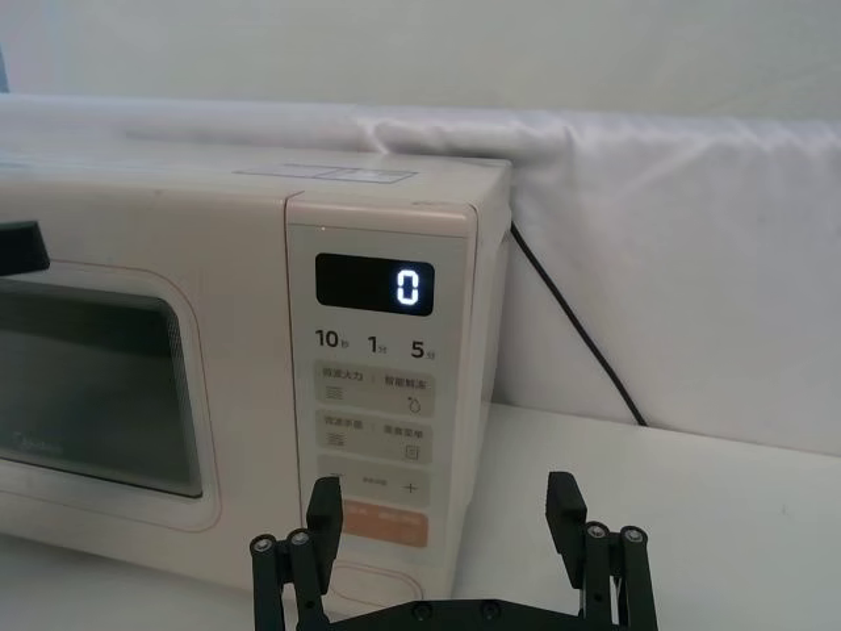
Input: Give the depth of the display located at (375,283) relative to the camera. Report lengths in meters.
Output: approx. 0.220 m
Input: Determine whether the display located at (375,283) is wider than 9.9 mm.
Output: yep
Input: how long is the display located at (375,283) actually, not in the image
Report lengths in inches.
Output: approx. 2.0 in
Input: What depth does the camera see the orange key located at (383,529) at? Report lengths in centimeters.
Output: approx. 26.7 cm
